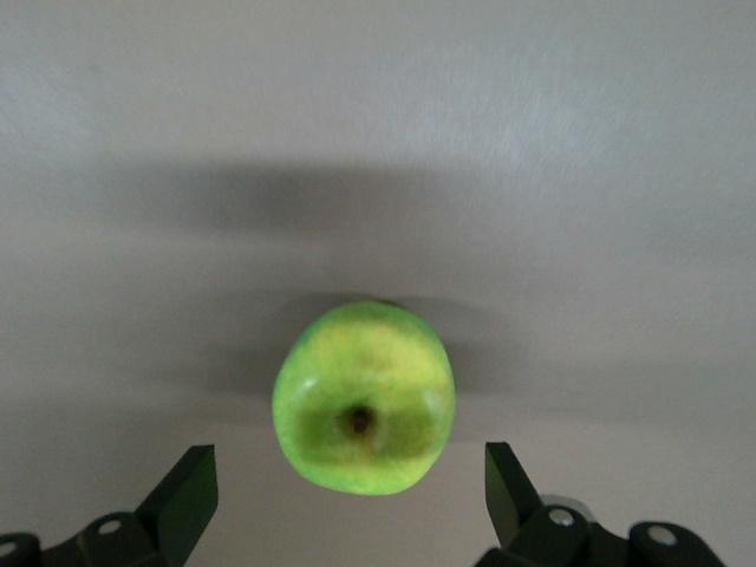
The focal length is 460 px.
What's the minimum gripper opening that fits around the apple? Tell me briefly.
A gripper closing on the apple needs an opening of about 7.7 cm.

